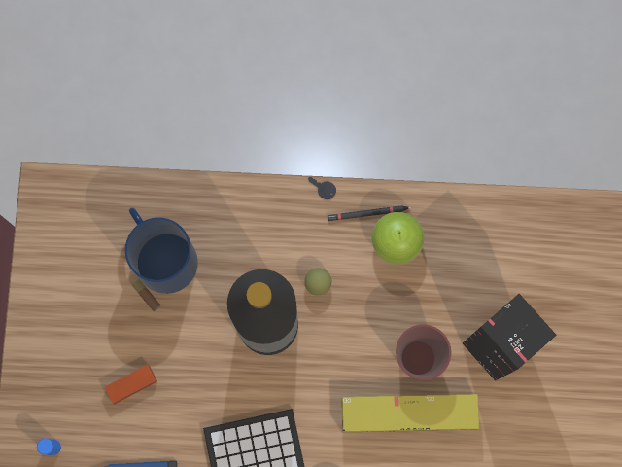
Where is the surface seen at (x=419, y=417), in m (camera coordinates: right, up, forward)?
(0.152, -0.258, 1.736)

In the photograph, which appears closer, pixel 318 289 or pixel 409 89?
pixel 318 289

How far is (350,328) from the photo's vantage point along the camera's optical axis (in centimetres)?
180.0

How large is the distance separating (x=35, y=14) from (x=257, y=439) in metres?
1.408

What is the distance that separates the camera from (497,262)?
1818 mm

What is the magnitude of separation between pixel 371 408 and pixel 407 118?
1127 mm

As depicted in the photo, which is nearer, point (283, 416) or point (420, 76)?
point (283, 416)

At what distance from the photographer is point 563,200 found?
6.023ft

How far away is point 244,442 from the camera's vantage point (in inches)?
69.00

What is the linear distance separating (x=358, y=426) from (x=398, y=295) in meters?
0.205

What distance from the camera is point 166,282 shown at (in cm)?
171.6

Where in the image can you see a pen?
(367,213)

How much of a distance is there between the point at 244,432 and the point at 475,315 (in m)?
0.375

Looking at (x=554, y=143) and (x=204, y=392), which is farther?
(x=554, y=143)

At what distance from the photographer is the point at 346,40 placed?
9.104ft

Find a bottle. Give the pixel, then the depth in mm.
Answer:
[263,311], 1522 mm

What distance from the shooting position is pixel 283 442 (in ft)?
5.750

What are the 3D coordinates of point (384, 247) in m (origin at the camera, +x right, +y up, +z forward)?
(0.105, -0.020, 1.763)

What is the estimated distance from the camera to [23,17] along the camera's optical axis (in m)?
2.787
